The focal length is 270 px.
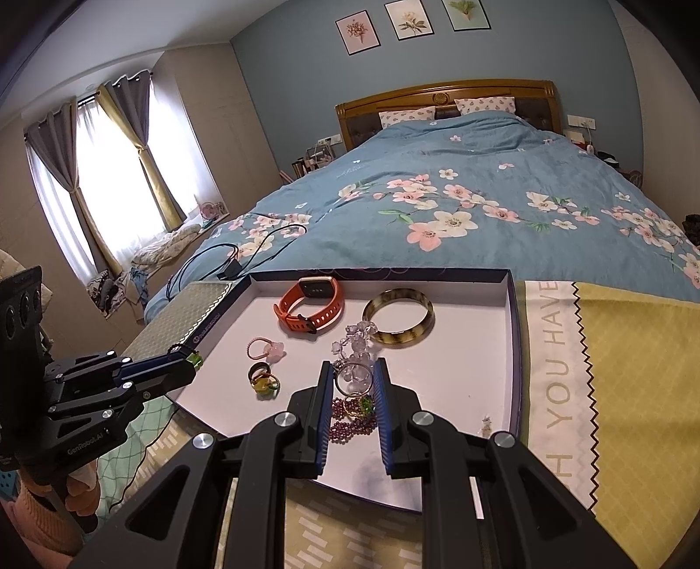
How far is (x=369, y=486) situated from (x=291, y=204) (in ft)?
3.630

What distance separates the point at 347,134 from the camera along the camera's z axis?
2.013 metres

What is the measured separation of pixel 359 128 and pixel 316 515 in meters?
2.399

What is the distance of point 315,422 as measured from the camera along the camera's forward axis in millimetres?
80

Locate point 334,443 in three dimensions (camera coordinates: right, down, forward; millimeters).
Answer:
(-12, 93, 161)

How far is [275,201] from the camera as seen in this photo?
3.729ft

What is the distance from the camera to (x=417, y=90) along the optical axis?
1539 millimetres

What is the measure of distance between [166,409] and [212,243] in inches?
33.69

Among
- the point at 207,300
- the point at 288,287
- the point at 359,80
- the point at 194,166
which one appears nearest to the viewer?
the point at 288,287

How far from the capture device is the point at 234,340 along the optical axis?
278 mm

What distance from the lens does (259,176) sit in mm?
2465

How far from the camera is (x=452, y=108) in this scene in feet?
4.801

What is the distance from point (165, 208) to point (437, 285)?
8.573ft

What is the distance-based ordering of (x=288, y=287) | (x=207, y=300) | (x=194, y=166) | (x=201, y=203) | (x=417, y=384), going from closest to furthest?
(x=417, y=384), (x=288, y=287), (x=207, y=300), (x=194, y=166), (x=201, y=203)

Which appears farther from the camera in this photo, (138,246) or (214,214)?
(214,214)

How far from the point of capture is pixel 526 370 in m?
0.157

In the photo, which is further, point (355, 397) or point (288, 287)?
point (288, 287)

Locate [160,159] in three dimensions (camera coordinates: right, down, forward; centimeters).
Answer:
(-178.1, -134.2, 177.0)

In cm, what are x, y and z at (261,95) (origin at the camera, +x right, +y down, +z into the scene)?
(-94.1, -217.2, 206.8)

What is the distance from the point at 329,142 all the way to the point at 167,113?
66.95 inches

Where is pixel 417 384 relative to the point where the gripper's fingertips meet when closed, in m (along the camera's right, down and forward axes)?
(0.045, 0.020, 0.050)

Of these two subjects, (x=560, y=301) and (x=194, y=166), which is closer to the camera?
(x=560, y=301)

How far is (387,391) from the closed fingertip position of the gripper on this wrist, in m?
0.036

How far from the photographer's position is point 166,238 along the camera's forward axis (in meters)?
1.881

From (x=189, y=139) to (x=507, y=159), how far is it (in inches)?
97.73

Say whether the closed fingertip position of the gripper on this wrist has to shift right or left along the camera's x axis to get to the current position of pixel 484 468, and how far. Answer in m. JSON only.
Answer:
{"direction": "right", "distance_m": 0.038}

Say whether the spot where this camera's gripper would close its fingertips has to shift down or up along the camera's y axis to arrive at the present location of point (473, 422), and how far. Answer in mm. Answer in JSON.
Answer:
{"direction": "down", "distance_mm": 38}
